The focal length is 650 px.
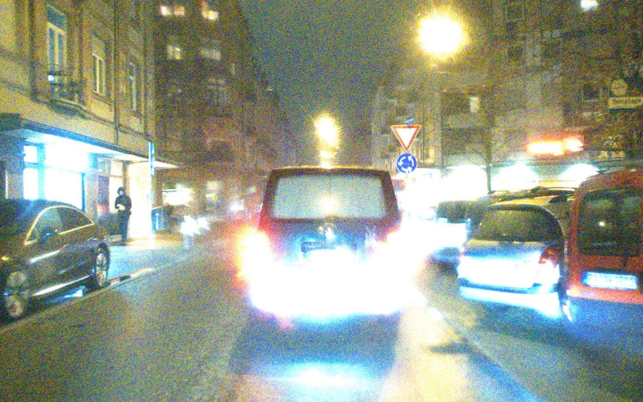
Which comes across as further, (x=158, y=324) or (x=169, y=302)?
(x=169, y=302)

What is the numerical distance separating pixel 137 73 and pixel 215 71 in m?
24.0

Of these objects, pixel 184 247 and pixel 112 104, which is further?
pixel 112 104

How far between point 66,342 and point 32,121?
1227 cm

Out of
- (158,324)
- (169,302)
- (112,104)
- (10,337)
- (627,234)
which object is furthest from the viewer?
(112,104)

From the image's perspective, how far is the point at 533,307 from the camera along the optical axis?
762cm

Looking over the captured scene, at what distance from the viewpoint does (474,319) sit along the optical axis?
856 centimetres

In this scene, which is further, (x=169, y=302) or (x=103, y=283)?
(x=103, y=283)

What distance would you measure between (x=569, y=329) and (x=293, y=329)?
313 centimetres

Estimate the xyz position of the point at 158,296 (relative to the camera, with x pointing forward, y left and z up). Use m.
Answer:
(10.96, 2.72, -1.51)

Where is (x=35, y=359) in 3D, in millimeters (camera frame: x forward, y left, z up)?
(6660, 2892, -1527)

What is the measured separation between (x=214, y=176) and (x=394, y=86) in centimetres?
3684

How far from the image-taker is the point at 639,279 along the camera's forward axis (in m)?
5.38

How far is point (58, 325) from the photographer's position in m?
8.38

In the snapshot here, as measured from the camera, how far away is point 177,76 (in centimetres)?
4610

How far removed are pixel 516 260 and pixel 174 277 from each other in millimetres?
7978

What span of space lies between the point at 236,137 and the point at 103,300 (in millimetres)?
50507

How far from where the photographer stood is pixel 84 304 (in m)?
10.1

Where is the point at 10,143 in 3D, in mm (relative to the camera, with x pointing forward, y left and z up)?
(16385, 7704, 1359)

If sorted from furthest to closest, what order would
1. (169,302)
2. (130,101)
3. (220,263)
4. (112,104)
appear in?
1. (130,101)
2. (112,104)
3. (220,263)
4. (169,302)

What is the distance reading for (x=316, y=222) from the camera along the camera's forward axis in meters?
7.46

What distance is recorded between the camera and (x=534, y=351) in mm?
7192

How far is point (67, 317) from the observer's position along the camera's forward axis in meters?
8.92
